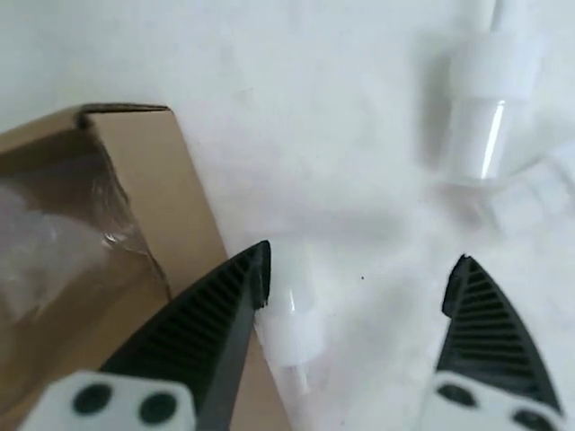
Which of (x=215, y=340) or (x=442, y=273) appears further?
(x=442, y=273)

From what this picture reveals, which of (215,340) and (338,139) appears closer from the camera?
(215,340)

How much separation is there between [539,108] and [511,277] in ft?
0.193

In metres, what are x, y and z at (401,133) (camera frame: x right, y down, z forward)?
(0.041, -0.026, 0.140)

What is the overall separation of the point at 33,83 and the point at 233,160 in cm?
8.4

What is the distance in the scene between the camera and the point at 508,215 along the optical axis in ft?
0.465

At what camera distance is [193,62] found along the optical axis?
147 millimetres

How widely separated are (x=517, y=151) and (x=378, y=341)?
86 millimetres

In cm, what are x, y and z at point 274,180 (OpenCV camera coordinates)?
(-0.3, -1.1, 15.1)

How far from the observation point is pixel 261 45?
0.142 metres

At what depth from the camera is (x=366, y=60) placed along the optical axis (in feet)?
0.446

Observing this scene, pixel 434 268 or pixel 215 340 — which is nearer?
pixel 215 340

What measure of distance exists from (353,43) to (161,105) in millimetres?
72

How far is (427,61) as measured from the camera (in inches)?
5.25

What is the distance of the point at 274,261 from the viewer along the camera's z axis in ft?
0.520

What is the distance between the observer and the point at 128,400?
0.073m

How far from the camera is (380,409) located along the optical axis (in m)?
0.169

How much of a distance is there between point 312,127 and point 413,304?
77mm

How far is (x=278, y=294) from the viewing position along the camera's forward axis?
16.2 cm

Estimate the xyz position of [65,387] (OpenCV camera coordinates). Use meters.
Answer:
(-0.040, 0.033, 0.075)

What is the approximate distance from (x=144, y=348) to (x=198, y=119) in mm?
89
